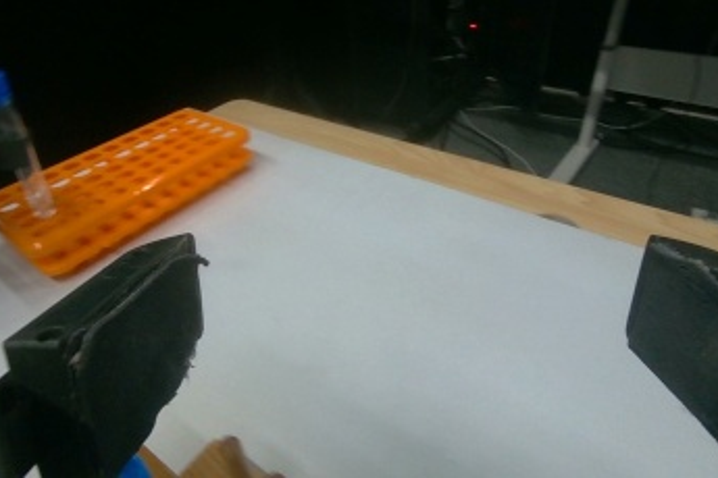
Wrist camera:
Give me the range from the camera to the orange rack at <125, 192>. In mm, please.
418 millimeters or so.

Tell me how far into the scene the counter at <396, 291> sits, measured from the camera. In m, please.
0.365 meters, roughly.

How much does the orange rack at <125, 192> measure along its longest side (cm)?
Looks like 23.4 centimeters.

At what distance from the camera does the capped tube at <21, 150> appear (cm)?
Roughly 32.3 centimeters.

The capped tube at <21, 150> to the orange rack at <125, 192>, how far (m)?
About 0.101 meters apart.

